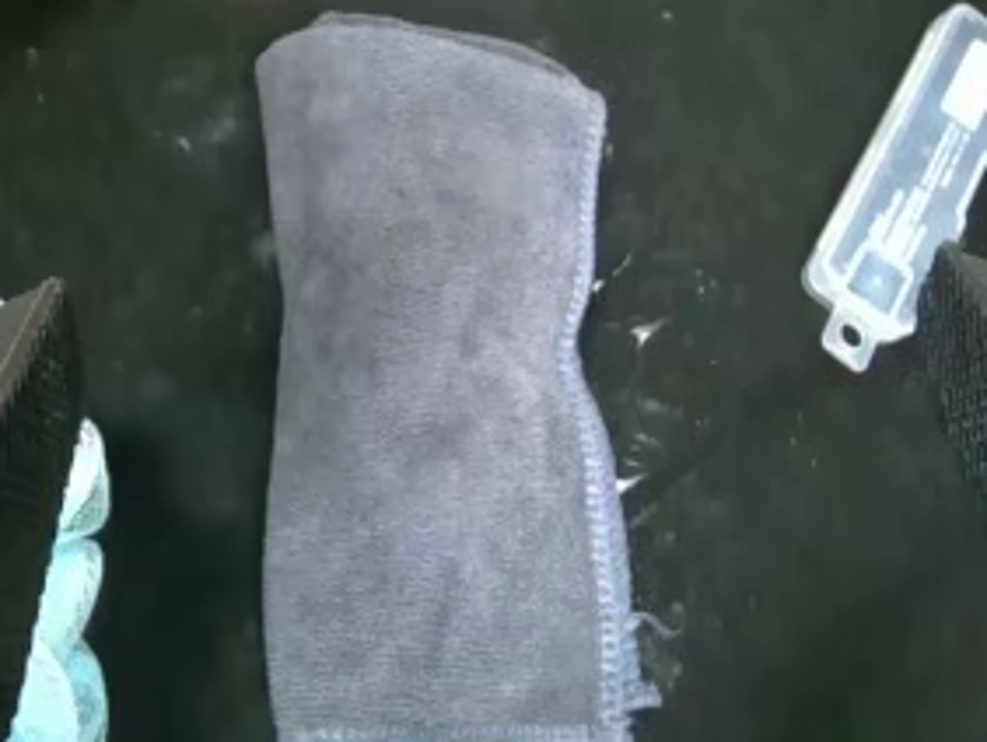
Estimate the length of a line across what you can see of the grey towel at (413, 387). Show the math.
Physical size ≈ 7.6 cm
Opposite edges: (278, 389), (582, 385)
Apparent size = √((582 - 278)² + (389 - 385)²) = 304 px
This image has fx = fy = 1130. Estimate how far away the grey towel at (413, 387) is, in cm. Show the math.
Distance from the camera = focal length · physical size / apparent size = 1130 · 7.6 / 304 = 28.2 cm
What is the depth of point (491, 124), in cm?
28.9
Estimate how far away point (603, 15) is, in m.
0.35
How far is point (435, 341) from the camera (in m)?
0.27
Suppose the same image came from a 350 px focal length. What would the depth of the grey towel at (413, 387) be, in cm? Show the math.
Distance from the camera = focal length · physical size / apparent size = 350 · 7.6 / 304 = 8.8 cm
